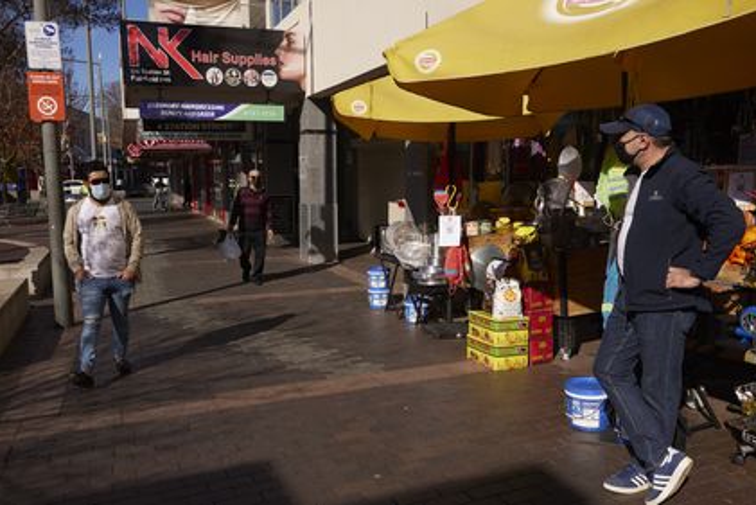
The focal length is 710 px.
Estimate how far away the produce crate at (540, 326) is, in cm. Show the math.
Edges: (540, 310), (540, 336)
Physical size ≈ 22.1 cm
Size in the image = 336 - 310 = 26 px
Distance from the camera = focal length * physical size / size in the image = 710 * 22.1 / 26 = 603.5 cm
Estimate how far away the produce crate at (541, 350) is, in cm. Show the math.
Edges: (541, 336), (541, 363)
Physical size ≈ 23.6 cm
Size in the image = 363 - 336 = 27 px
Distance from the camera = focal length * physical size / size in the image = 710 * 23.6 / 27 = 620.6 cm
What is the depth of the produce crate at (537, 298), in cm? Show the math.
Edges: (522, 298), (552, 298)
Physical size ≈ 26.2 cm
Size in the image = 552 - 522 = 30 px
Distance from the camera = focal length * physical size / size in the image = 710 * 26.2 / 30 = 620.1 cm
